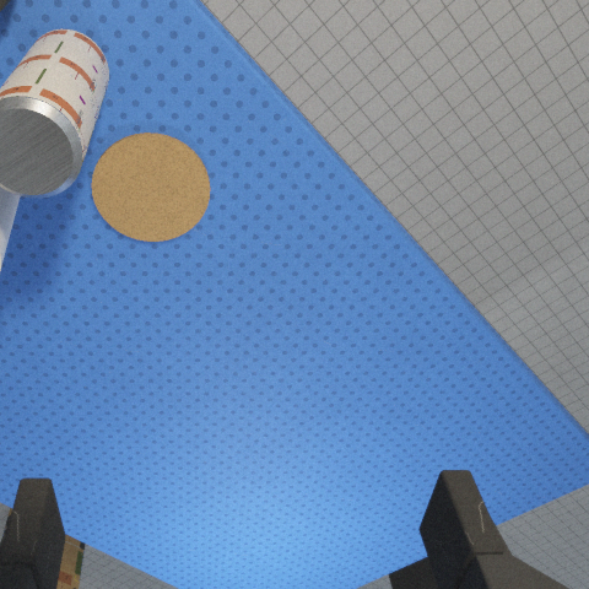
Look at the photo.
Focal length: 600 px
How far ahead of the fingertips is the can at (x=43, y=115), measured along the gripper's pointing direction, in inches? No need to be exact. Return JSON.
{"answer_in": 8}
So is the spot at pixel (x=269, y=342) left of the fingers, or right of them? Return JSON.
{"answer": "right"}
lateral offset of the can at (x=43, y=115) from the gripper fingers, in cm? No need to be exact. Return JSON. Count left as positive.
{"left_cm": 8}
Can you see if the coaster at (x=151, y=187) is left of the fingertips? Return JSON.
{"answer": true}
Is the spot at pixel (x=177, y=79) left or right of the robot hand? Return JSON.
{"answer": "left"}
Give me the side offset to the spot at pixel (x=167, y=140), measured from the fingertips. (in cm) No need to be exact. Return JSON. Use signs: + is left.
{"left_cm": 3}
